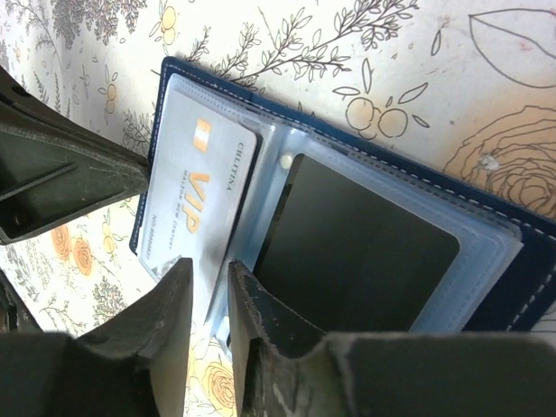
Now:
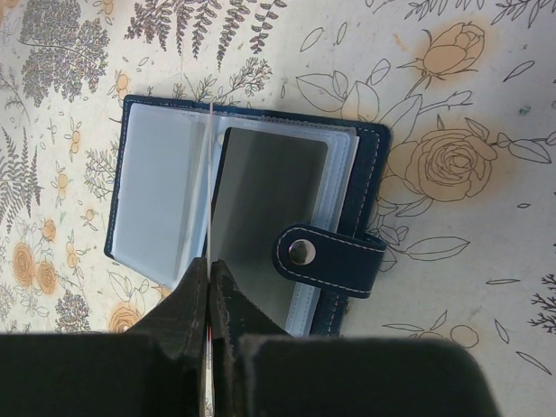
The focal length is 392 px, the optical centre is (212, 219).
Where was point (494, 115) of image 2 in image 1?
out of view
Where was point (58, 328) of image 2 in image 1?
[95, 314]
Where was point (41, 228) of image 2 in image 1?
hidden
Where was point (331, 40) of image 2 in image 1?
out of view
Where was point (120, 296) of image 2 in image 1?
hidden
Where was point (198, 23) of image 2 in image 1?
out of view
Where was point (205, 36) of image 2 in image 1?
out of view
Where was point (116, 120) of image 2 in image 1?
[160, 73]
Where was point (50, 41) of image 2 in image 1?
out of view
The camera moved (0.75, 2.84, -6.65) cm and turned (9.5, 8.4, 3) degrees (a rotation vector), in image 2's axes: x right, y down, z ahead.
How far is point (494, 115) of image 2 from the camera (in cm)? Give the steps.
In image 1: out of view, so can't triangulate
Depth by eye ≈ 13.0 cm
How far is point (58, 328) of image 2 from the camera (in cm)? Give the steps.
In image 1: (95, 314)
Lens distortion: small
With the camera's turn undone = (95, 314) rotated by (-9.5, -8.4, -3) degrees = (27, 403)
Shift in y = 403 - 328 = 75 px
Pixels from centre = 403 - 219 = 184 px
Depth = (focal length × move down - pixels from centre × move ahead) / shift = (392 × 2.84 - 184 × (-6.65)) / 75 = (1113.28 - (-1223.6)) / 75 = 2336.88 / 75 = 31.2 cm
